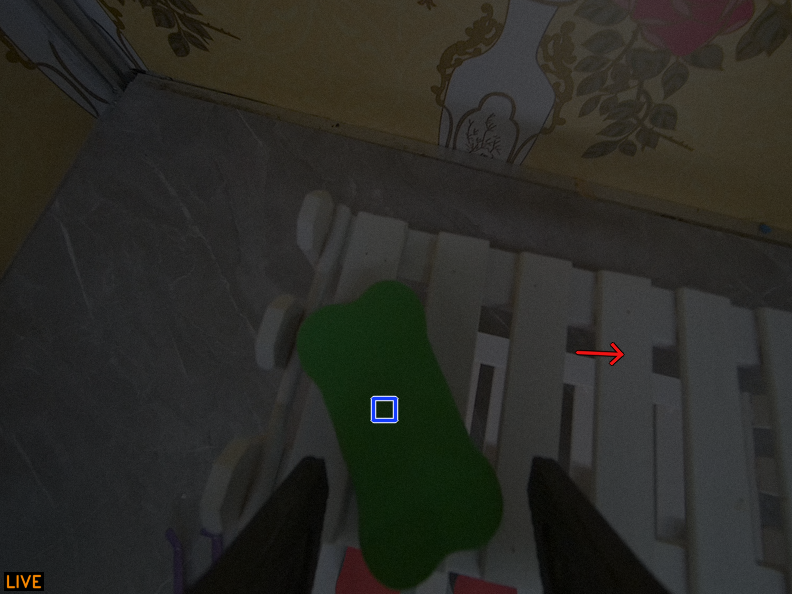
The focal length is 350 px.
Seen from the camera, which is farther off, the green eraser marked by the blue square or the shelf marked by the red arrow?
shelf
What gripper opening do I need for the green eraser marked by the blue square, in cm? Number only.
3.3
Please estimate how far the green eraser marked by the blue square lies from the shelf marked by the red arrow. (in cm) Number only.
8.8
